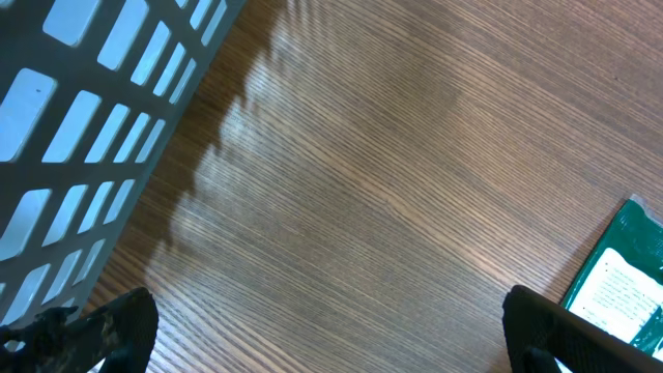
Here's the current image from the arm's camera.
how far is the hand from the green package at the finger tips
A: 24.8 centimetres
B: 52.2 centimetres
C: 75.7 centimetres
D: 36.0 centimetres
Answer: A
